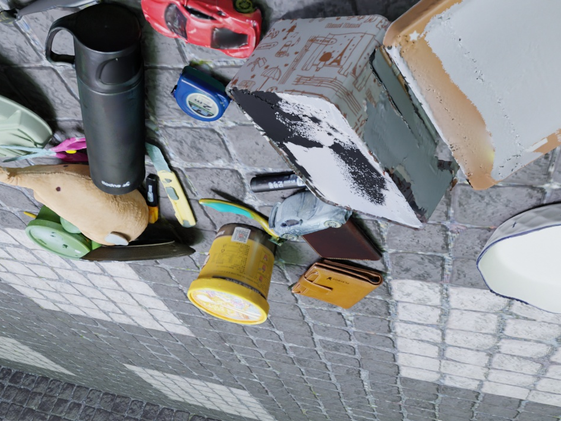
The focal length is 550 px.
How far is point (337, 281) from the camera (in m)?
0.829
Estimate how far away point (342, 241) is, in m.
0.720
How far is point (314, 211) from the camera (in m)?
0.634
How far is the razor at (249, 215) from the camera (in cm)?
74.2
